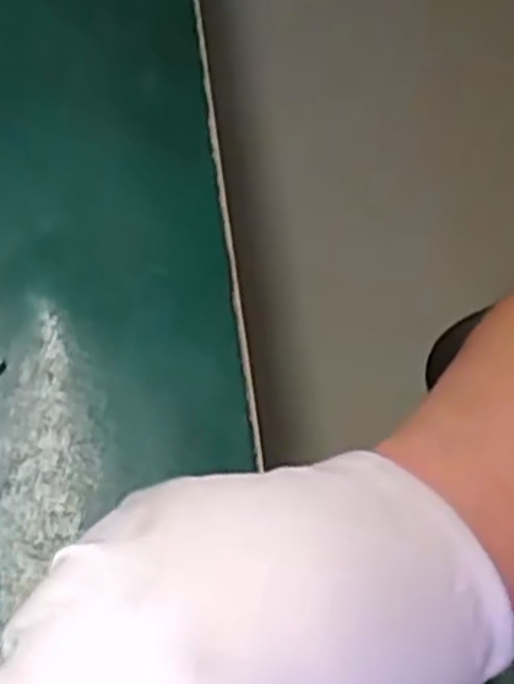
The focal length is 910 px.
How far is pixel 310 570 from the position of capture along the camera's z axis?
7.25 inches

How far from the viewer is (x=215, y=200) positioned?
309mm

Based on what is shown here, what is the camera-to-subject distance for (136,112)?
1.079 ft

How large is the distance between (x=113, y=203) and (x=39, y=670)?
0.551ft

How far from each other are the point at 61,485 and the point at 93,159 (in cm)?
12.0

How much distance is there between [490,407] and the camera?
10.03 inches

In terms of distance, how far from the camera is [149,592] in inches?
7.06

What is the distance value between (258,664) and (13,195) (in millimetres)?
192

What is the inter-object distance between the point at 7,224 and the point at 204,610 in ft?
0.546

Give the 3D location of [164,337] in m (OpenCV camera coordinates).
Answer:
(-0.028, -0.001, 0.277)

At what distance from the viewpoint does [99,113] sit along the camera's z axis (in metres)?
0.331

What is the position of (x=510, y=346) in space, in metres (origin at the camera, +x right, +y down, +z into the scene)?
(0.078, 0.003, 0.298)

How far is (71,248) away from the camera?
0.288 meters

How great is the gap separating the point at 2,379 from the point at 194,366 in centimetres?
5.7

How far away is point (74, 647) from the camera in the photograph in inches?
6.98

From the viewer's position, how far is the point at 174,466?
258 millimetres

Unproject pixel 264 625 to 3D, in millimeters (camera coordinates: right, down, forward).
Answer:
(1, 55, 172)

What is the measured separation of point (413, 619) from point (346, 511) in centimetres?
2.8
